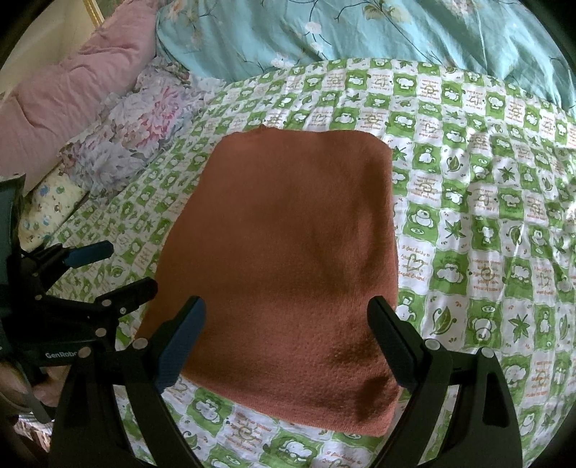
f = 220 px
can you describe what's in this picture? a rust-brown piece of cloth is spread out on a bed with a green and white patterned sheet. there are pillows in pink and floral covers at the upper left and a pale blue-green fabric along the top. a black gripper reaches in from the bottom, and part of a hand shows at the lower left.
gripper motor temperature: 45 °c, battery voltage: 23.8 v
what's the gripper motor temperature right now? 45 °c
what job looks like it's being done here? probably folding or spreading out a cloth
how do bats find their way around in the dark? many bats make high-pitched calls and listen for the echoes.
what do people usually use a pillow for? resting their head while sleeping
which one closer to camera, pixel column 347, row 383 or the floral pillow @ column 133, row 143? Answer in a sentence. Pixel column 347, row 383 sits closer.
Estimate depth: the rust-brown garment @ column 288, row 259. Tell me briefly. Close to 6.4 inches.
